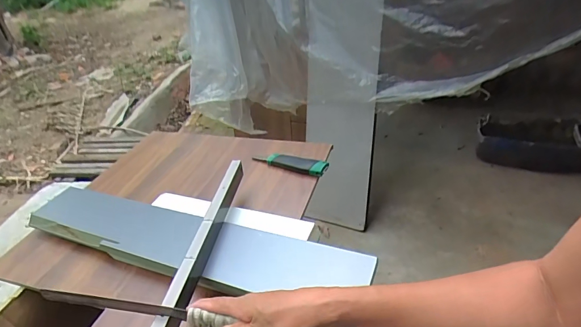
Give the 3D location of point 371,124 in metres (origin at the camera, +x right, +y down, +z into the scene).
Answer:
(0.290, -0.140, 1.314)

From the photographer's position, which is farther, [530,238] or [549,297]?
[530,238]

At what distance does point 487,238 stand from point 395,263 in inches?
14.63

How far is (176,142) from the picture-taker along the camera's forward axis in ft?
2.800

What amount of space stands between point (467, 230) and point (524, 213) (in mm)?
261

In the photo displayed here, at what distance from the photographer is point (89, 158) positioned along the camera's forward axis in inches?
88.30

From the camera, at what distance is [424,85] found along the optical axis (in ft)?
3.813

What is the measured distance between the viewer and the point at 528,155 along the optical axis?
64.26 inches

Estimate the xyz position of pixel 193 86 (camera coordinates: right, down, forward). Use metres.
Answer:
(-0.410, -0.328, 1.564)

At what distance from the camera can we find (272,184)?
2.323 feet

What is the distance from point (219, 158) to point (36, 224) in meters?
0.363

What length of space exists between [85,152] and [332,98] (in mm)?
1736

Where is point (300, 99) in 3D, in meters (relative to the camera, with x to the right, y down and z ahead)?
(0.040, -0.258, 1.481)

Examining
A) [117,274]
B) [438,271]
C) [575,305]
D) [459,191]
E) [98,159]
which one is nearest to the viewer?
[575,305]

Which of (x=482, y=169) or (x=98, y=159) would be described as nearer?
(x=482, y=169)

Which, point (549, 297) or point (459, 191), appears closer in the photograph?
point (549, 297)

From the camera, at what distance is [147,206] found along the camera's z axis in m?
0.637

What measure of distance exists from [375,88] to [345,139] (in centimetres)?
21.0

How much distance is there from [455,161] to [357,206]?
67.8 centimetres

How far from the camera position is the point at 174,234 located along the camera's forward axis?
24.29 inches

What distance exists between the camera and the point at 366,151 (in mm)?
1329

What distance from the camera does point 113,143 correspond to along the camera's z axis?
7.883 ft

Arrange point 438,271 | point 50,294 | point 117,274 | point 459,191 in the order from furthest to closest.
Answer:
point 459,191 > point 438,271 > point 117,274 > point 50,294
